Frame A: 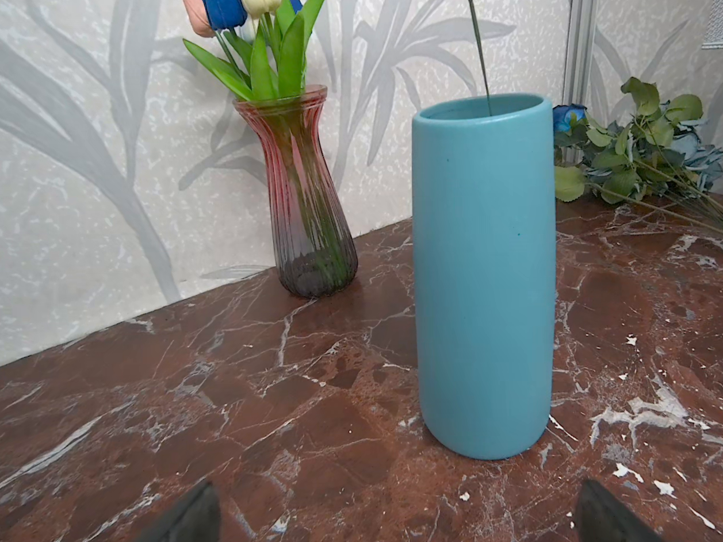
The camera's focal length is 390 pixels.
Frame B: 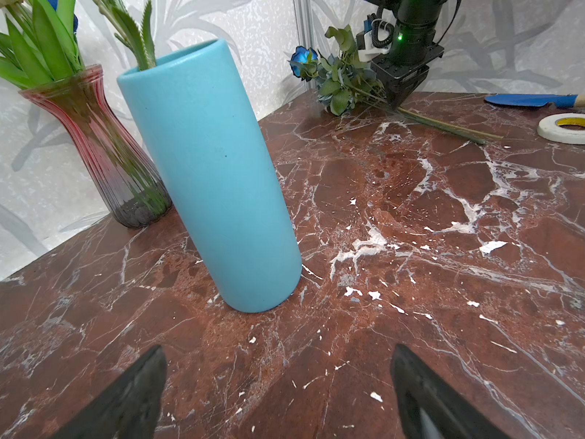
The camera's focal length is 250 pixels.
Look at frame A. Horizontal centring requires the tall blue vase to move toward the left.
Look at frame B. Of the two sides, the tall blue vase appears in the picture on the left.
